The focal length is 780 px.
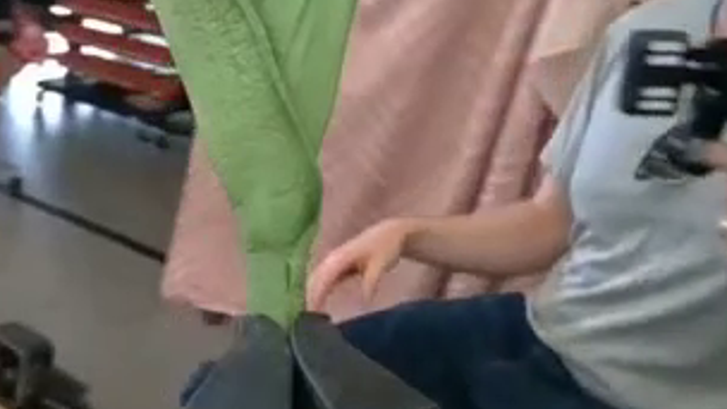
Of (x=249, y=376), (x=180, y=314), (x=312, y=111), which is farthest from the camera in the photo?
(x=180, y=314)

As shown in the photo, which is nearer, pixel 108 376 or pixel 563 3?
pixel 563 3

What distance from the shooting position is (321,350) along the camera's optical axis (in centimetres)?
9.2

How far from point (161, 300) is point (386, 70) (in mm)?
999

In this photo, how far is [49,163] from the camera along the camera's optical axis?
3.181m

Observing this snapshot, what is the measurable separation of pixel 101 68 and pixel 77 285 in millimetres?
1619

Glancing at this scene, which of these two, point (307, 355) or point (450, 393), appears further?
point (450, 393)

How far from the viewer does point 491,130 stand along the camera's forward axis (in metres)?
1.826

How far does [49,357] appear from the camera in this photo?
0.479 m

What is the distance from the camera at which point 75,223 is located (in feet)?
8.963

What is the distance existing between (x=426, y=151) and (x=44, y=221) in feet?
4.947

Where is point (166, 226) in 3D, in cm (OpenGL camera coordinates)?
(-74.8, -8.1, -285.3)

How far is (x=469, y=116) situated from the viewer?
1895 millimetres

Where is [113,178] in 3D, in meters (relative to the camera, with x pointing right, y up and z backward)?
(-1.067, 0.114, -3.189)

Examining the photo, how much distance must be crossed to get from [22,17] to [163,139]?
3043 millimetres

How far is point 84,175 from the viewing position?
10.336 feet

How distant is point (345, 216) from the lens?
6.945 ft

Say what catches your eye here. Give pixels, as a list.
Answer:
- person (687, 154)
